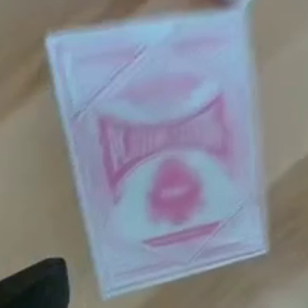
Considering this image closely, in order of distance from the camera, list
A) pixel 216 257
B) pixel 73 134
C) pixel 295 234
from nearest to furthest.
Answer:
pixel 73 134 → pixel 216 257 → pixel 295 234

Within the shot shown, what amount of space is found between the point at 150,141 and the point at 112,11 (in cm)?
4.6

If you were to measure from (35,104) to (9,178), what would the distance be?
2.7 centimetres

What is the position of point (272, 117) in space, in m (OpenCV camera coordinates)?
(0.048, -0.015, 0.194)

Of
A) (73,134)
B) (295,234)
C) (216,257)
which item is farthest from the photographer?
(295,234)

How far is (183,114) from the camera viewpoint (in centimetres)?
16.6

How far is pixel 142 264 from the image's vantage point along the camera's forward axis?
174 millimetres

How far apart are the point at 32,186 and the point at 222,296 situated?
0.303 feet

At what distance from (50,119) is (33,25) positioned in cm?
3.1

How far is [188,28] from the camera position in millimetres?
160

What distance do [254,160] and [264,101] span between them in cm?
2.9

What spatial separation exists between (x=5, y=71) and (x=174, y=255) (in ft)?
0.28

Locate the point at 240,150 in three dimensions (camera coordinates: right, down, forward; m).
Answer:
(0.031, -0.001, 0.174)

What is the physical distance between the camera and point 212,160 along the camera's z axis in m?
0.17

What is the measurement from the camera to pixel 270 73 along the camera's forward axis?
19.0 centimetres

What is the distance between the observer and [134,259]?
17.3 cm

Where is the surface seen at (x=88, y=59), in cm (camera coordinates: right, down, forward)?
(-1.9, -2.8, 15.5)

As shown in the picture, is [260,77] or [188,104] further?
[260,77]

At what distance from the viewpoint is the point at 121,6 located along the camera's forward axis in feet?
0.57

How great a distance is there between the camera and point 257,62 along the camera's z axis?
188 mm

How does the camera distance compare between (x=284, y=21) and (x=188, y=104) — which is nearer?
(x=188, y=104)

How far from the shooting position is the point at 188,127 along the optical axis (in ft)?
0.55
